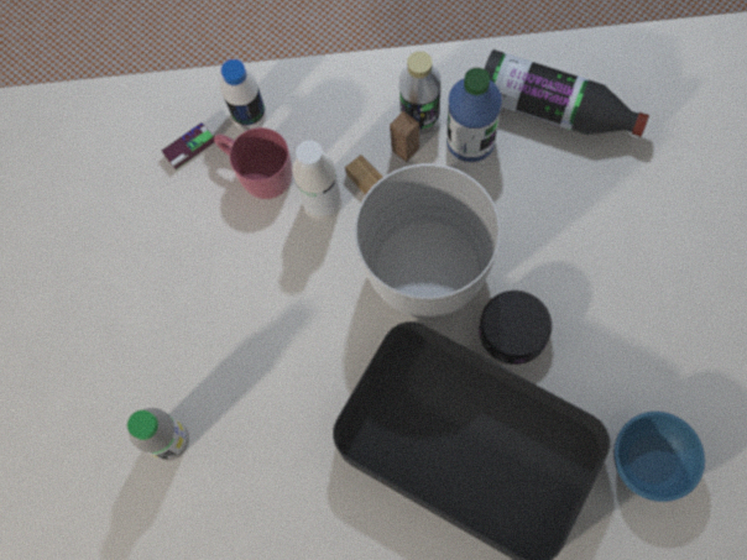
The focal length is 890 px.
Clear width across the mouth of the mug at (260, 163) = 0.072 metres
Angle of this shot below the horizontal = 71°
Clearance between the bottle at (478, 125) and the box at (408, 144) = 0.037 metres
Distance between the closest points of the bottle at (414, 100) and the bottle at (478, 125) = 0.017 metres
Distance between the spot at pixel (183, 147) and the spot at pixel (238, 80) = 0.133 metres
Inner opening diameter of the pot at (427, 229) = 0.157 metres
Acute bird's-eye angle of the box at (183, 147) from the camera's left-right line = 39°
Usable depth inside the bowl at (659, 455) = 0.035 metres
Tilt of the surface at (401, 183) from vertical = 3°
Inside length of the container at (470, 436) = 0.274 metres
